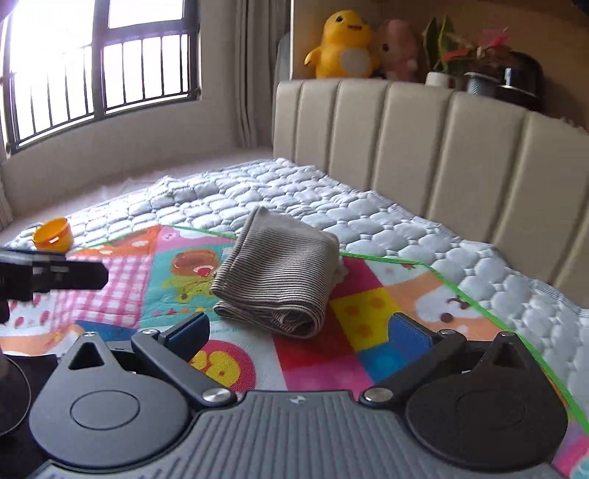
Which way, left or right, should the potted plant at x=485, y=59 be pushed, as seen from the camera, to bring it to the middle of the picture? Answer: left
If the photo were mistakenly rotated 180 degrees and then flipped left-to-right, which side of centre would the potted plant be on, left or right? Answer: right
